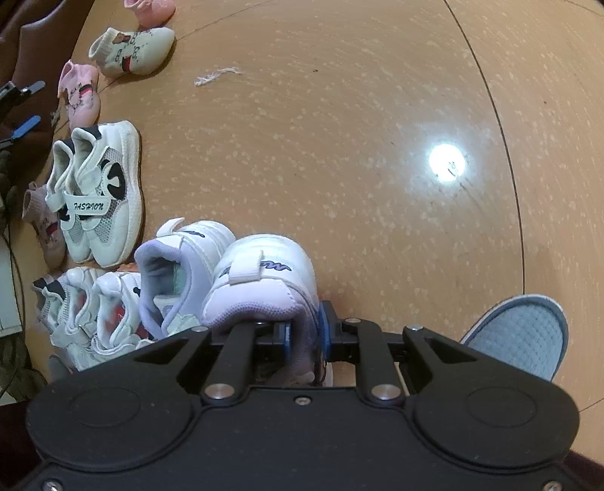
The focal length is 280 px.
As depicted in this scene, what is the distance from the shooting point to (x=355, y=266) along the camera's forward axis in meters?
0.215

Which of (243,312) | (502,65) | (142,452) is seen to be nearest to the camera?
(142,452)

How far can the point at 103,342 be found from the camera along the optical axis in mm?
188

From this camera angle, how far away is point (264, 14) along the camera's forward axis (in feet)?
0.720

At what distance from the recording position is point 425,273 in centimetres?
20.3

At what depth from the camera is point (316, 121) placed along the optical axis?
0.707 feet

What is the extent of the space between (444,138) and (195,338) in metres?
0.215

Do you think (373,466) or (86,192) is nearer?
(373,466)

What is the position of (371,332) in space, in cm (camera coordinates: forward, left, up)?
(8.9, -2.2, -2.8)

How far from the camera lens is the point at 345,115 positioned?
0.687 ft

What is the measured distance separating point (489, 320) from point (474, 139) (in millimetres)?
141

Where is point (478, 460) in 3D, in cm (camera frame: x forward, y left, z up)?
(3.2, -3.1, -3.8)

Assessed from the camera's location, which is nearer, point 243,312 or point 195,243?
point 243,312

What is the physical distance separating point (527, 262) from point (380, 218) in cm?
13.4

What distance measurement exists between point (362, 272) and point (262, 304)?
134 millimetres

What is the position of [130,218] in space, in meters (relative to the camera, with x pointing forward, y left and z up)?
(0.234, 0.171, 0.030)

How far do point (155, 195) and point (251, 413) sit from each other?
0.874ft

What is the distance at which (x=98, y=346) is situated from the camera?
185mm

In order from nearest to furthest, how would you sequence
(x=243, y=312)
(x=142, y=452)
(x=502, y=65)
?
(x=142, y=452), (x=243, y=312), (x=502, y=65)

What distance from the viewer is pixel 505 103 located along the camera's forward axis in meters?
0.173

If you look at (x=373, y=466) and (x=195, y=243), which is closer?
(x=373, y=466)

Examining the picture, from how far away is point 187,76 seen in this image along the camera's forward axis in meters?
0.245

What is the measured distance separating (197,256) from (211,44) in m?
0.242
